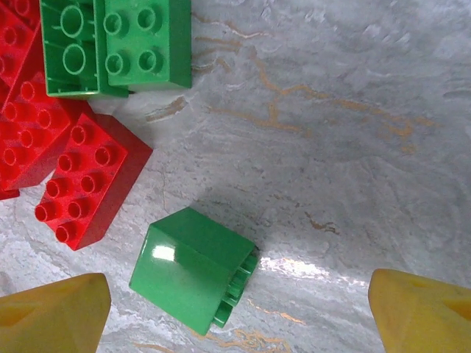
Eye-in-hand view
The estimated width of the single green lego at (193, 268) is 4.5 centimeters.
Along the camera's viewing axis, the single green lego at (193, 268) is 10.9 centimeters out.
